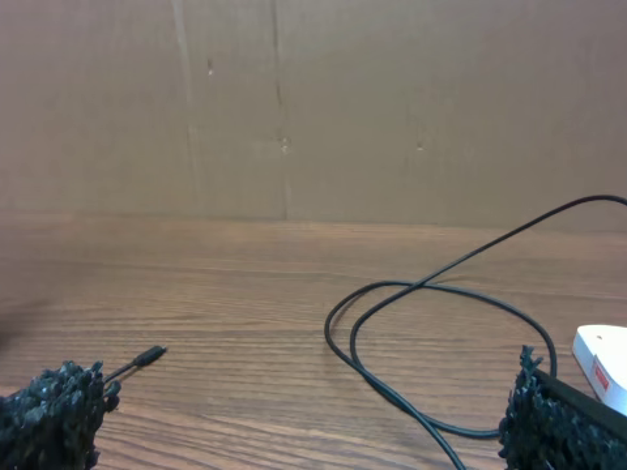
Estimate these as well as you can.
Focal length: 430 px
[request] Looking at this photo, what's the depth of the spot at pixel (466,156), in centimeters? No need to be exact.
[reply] 58 centimeters.
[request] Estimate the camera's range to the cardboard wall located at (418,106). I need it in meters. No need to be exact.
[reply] 0.57 meters.
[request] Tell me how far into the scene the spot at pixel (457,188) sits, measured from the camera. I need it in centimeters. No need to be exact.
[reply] 60 centimeters.
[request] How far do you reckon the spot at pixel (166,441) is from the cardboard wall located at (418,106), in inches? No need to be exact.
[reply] 19 inches.
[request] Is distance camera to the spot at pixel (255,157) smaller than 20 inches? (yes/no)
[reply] No.
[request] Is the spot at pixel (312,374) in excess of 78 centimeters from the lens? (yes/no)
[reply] No.
